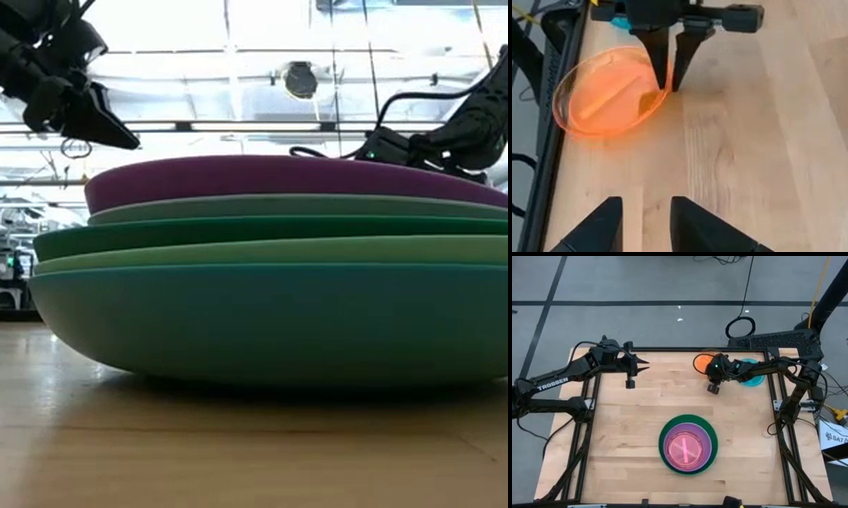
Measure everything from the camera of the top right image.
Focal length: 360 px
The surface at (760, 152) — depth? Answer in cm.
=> 36.2 cm.
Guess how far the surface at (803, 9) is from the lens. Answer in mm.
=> About 463 mm.
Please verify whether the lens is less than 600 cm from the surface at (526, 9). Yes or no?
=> yes
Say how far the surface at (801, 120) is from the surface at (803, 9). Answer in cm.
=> I get 16.3 cm.
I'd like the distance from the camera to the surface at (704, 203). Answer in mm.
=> I'd say 347 mm.
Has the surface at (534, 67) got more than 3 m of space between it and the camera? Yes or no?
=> no
